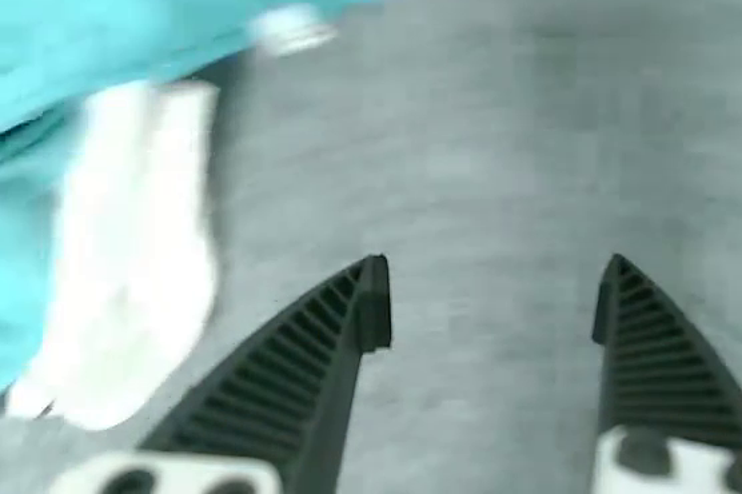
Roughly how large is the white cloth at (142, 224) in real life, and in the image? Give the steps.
True span ≈ 13.7 cm
Edges: (90, 429), (179, 83)
Span in the image = √((179 - 90)² + (429 - 83)²) = 357 px
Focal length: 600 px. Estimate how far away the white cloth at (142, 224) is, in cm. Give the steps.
Depth = focal length · true span / span in the image = 600 · 13.7 / 357 = 23.0 cm
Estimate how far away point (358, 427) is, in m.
0.251
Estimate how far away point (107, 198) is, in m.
0.197
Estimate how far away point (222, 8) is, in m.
0.208
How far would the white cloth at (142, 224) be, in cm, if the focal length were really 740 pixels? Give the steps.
Depth = focal length · true span / span in the image = 740 · 13.7 / 357 = 28.4 cm
